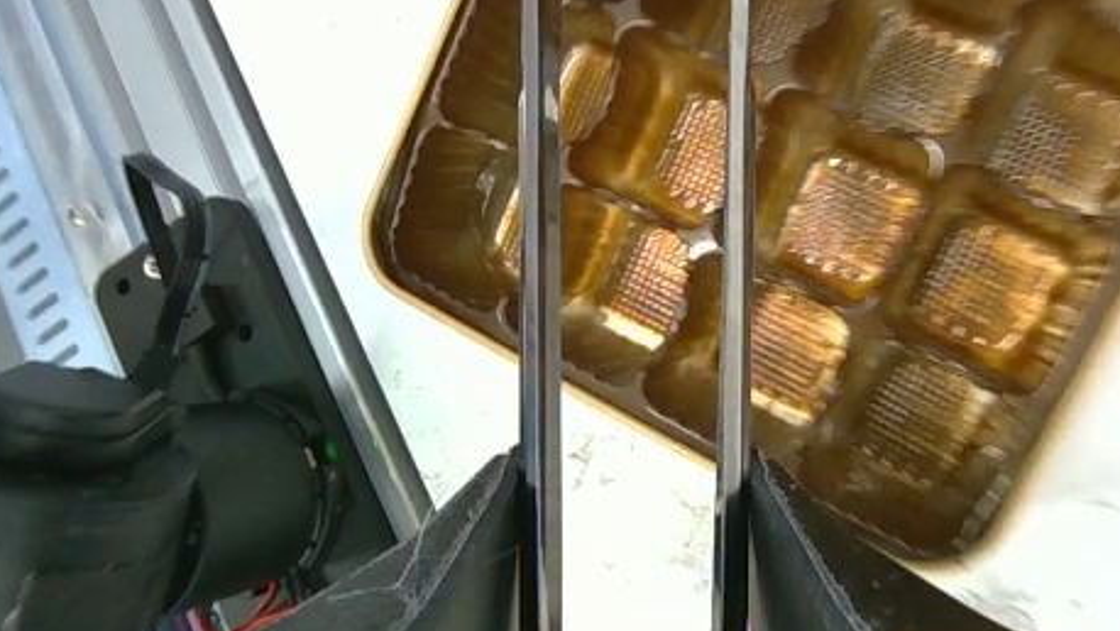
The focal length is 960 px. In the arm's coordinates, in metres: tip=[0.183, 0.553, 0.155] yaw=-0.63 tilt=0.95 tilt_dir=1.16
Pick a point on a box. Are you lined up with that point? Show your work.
Box: pixel (981, 284)
Where the gripper would land, going straight down: (768, 442)
Offset right in the picture ≈ 0.058 m
Offset up in the picture ≈ 0.042 m
Picture right, in the arm's axes = (cos(yaw), sin(yaw)) = (cos(-0.63), sin(-0.63)) = (0.808, -0.589)
Picture up, in the arm's axes = (-sin(yaw), cos(yaw)) = (0.589, 0.808)
Move = offset right * picture right + offset up * picture up = 0.058 * (0.808, -0.589) + 0.042 * (0.589, 0.808) = (0.072, 0.000) m
New position = tip + move = (0.183, 0.553) + (0.072, 0.000) = (0.255, 0.553) m
Distance to move = sqrt(0.072^2 + 0.000^2) = 0.072 m
Lined up (within 0.02 m)? 0.072 >= 0.02, so no
